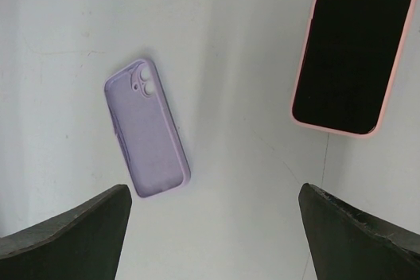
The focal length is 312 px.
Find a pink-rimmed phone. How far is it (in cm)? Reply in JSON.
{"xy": [355, 45], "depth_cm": 24.7}
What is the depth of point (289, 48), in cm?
28.3
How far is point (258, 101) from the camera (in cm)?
30.0
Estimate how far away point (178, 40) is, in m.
0.336
